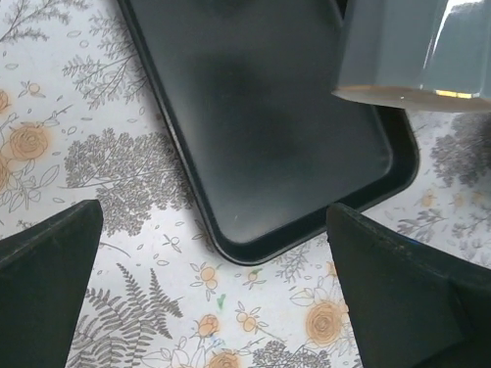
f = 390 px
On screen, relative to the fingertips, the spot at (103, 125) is higher.
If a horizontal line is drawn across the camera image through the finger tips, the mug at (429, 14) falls above it.
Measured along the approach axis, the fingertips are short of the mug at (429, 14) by 8 centimeters.
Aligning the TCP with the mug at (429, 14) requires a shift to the right.
